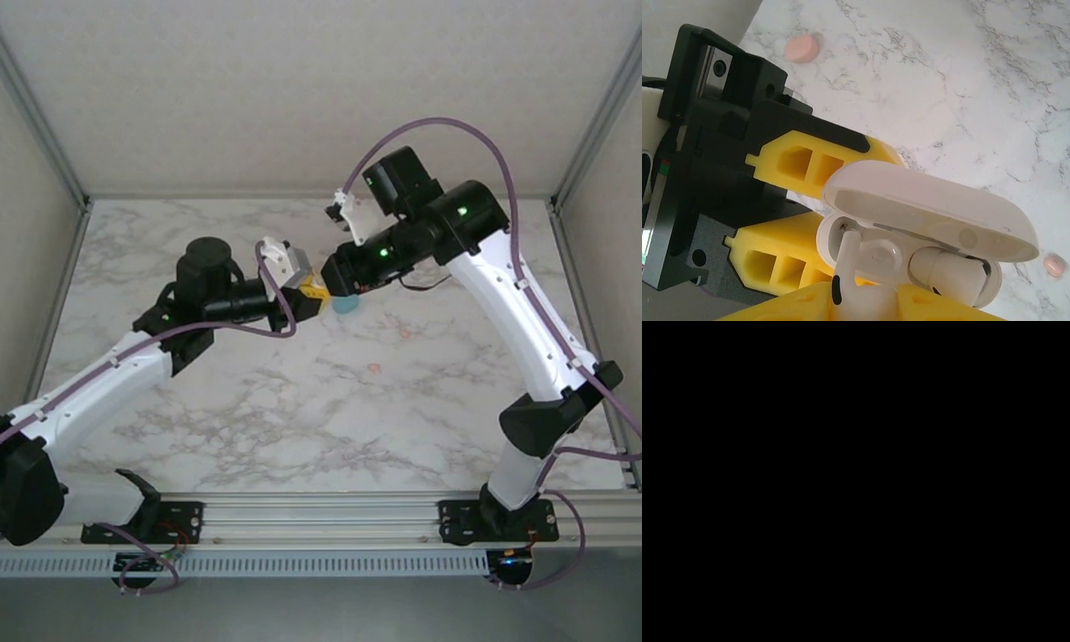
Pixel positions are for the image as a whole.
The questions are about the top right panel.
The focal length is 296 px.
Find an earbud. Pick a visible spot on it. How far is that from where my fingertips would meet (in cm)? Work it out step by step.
Where the fingertips would meet: at (866, 292), depth ≈ 9.4 cm
Earbud: at (860, 302), depth ≈ 8.0 cm
Forward = object depth − fingertip depth = 8.0 − 9.4 = -1.4 cm
Right of the fingertips ≈ -0.2 cm
Down from the fingertips ≈ -0.2 cm
Total distance = √(forward² + right² + down²) = √((-1.4)² + (-0.2)² + (-0.2)²) = 1.4 cm
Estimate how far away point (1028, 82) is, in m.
0.361
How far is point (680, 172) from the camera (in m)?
0.098
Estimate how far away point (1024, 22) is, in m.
0.367
